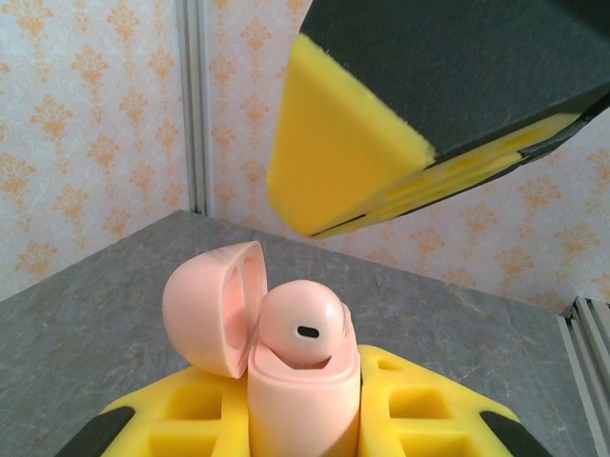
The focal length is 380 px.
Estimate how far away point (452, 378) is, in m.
0.432
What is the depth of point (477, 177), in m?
0.097
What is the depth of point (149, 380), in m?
0.400
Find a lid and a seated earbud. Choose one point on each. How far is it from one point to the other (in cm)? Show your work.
Lid: pixel (214, 290), depth: about 6.1 cm
Seated earbud: pixel (301, 318), depth: about 6.3 cm
Gap in the image plane: about 1.5 cm
Depth gap = 6.3 - 6.1 = 0.2 cm
Straight-line distance = sqrt(gap in the image plane^2 + depth gap^2) = sqrt(1.5^2 + 0.2^2) = 1.5 cm
